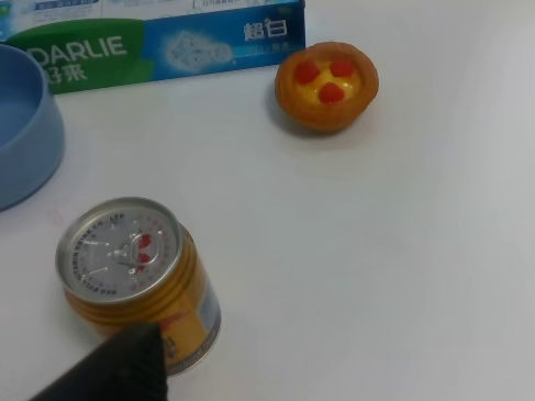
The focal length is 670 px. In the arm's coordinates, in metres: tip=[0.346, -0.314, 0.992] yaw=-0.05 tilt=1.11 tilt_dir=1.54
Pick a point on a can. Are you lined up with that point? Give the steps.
Can: at (136, 279)
Where the gripper would land if it went straight down: below the image
Gap right in the image ≈ -0.104 m
Gap up in the image ≈ 0.127 m
Image right, in the arm's axes = (cos(yaw), sin(yaw)) = (cos(-0.05), sin(-0.05)) = (0.999, -0.050)
Image up, in the arm's axes = (-sin(yaw), cos(yaw)) = (0.050, 0.999)
Move = gap right * image right + gap up * image up = -0.104 * (0.999, -0.050) + 0.127 * (0.050, 0.999) = (-0.098, 0.132) m
New position = tip + move = (0.346, -0.314) + (-0.098, 0.132) = (0.248, -0.182) m
Length of the move = sqrt((-0.098)^2 + 0.132^2) = 0.164 m
Lined up (within 0.02 m)? 0.164 >= 0.02, so no
